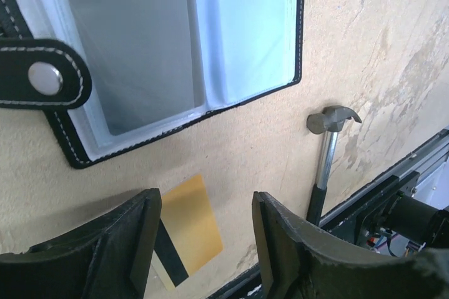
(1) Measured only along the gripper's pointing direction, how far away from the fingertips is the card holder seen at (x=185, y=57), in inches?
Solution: Still 1.6 inches.
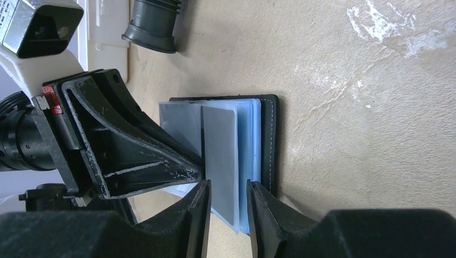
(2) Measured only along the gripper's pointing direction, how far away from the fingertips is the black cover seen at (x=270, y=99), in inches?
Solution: Still 1.4 inches.
